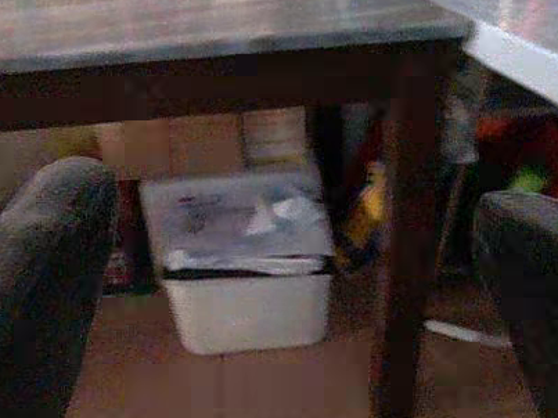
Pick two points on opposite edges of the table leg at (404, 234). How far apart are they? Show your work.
Actual size ≈ 7.3 cm
Endpoints: (384, 232), (435, 237)
Size in the image = √((435 − 384)² + (237 − 232)²) = 51 px
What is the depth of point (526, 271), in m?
0.087
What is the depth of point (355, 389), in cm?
105.1
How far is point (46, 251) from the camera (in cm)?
7.2
